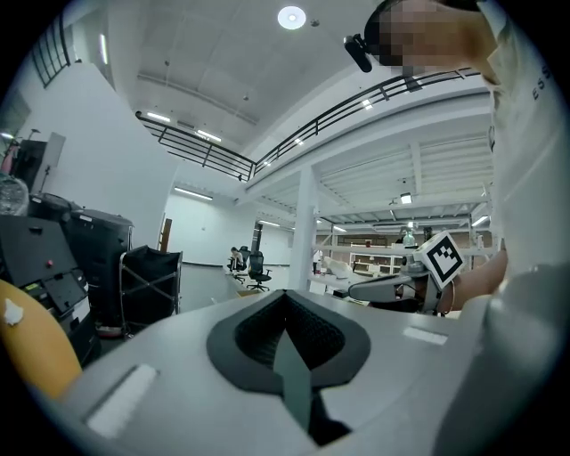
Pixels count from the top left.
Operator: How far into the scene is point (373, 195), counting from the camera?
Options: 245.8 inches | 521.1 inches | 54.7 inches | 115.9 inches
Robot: 115.9 inches
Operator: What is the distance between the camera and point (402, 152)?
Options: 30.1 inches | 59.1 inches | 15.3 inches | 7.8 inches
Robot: 59.1 inches
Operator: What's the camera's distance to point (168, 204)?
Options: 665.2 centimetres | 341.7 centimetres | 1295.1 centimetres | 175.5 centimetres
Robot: 341.7 centimetres
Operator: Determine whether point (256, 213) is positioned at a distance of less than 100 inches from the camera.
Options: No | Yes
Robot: No
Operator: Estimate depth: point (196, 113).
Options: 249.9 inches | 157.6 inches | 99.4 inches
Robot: 157.6 inches
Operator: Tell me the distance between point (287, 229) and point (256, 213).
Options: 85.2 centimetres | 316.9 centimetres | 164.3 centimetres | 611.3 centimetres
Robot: 164.3 centimetres
